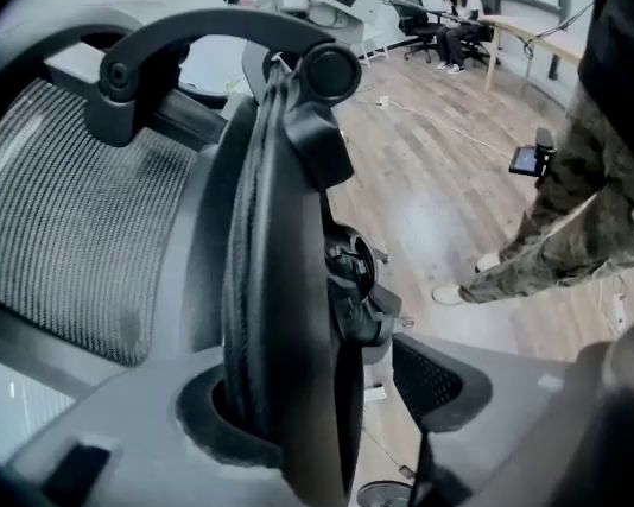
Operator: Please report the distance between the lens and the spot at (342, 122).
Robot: 1.550 meters.
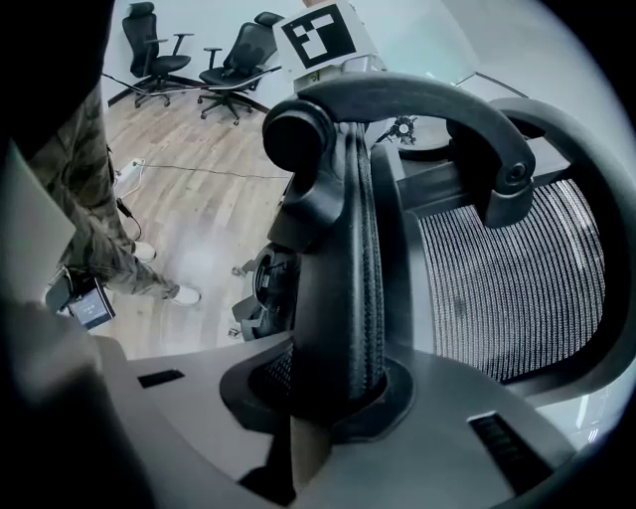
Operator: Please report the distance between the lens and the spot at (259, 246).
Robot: 1.046 meters.
